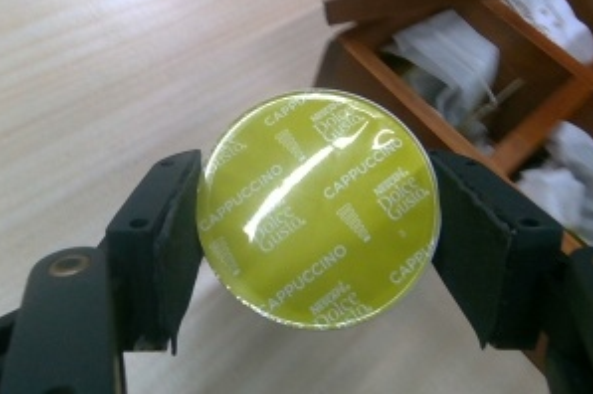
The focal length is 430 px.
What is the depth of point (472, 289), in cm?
7.8
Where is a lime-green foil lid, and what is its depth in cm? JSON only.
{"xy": [317, 205], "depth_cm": 8.0}
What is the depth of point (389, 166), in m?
0.082
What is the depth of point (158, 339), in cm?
7.1
